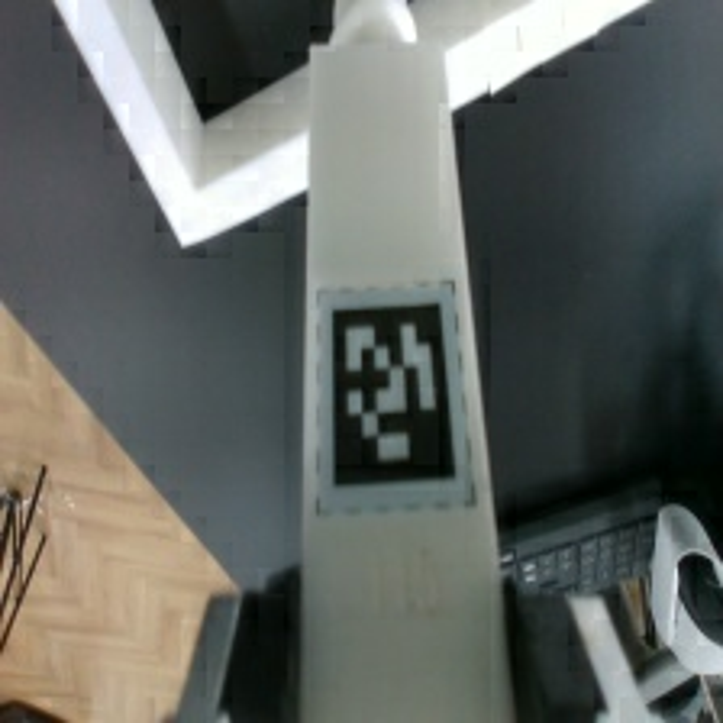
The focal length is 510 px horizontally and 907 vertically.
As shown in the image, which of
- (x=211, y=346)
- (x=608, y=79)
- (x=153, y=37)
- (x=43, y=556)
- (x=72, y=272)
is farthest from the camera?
(x=43, y=556)

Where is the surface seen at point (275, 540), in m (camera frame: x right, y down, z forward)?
(-0.093, 0.107, 0.525)

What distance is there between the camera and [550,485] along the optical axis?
0.51 metres

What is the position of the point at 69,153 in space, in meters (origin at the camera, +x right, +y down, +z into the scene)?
(-0.168, -0.064, 0.290)

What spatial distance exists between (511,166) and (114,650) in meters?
3.02

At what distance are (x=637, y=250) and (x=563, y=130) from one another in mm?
94

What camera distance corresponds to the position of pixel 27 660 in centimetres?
278.0

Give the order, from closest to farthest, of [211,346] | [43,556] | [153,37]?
[153,37]
[211,346]
[43,556]

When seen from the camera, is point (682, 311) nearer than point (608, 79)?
No

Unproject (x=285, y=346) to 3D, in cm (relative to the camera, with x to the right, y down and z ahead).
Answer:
(-6.1, -0.4, 38.1)

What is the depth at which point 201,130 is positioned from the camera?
0.28 meters

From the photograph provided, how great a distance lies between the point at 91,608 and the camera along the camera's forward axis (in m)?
2.52

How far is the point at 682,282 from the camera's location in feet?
1.23

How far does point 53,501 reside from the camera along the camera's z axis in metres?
2.06

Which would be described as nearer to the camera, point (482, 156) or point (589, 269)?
point (482, 156)

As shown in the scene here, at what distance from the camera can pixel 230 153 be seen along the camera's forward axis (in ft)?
0.89

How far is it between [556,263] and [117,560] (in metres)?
2.39

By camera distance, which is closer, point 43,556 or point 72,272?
point 72,272

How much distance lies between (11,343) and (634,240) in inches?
72.13

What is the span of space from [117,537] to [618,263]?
230.3 cm

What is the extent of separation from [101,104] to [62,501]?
6.974 feet

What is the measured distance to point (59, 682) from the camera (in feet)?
9.71

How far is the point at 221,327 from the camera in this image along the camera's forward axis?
366mm
